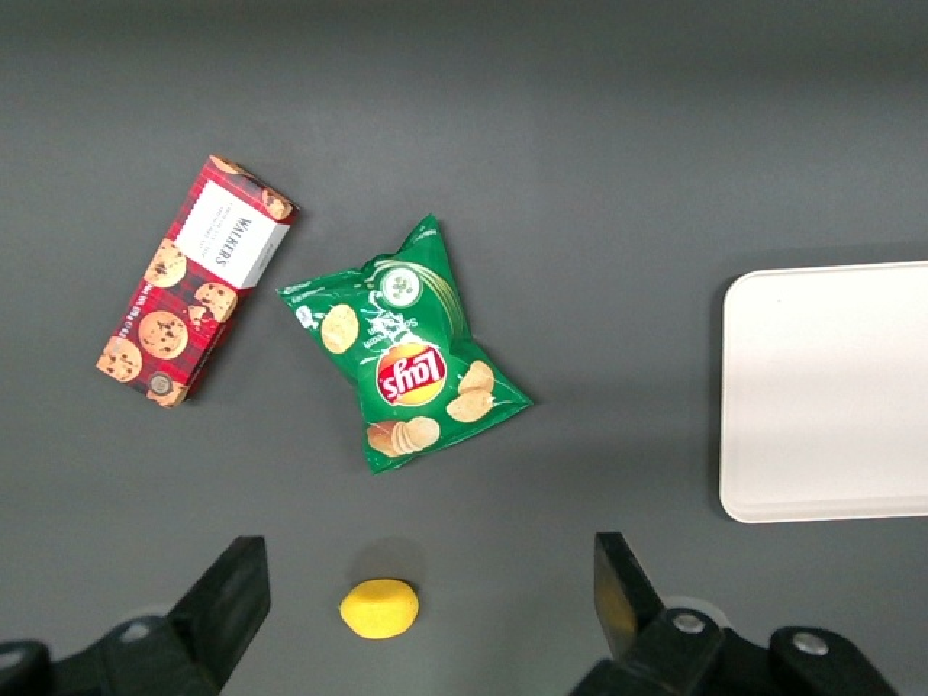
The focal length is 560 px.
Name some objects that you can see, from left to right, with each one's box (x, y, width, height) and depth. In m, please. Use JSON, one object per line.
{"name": "red cookie box", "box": [97, 155, 202, 252], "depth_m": 0.486}
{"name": "green chip bag", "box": [278, 216, 254, 257], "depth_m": 0.500}
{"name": "yellow lemon", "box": [339, 579, 80, 60], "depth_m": 0.559}
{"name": "white tray", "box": [719, 262, 209, 261], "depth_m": 0.551}

